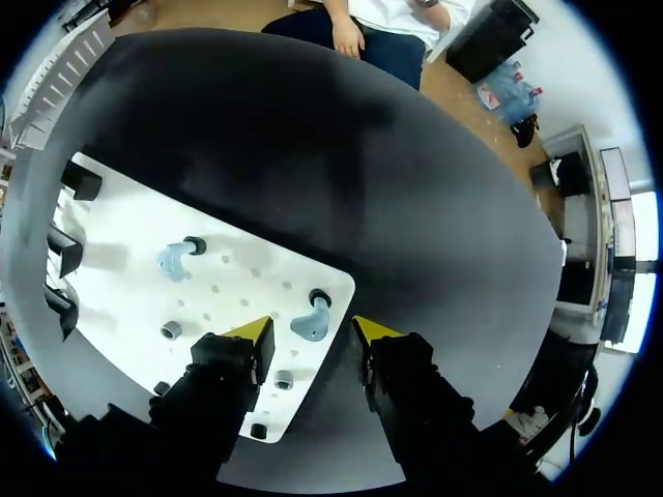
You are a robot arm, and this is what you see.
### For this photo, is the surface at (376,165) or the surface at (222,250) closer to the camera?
The surface at (222,250)

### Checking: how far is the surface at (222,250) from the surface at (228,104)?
4.4 inches

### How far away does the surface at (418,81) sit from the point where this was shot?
18.4 inches

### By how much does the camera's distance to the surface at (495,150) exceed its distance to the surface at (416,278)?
36.5 inches

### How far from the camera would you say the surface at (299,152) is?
5.5 inches

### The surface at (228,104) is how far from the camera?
5.3 inches

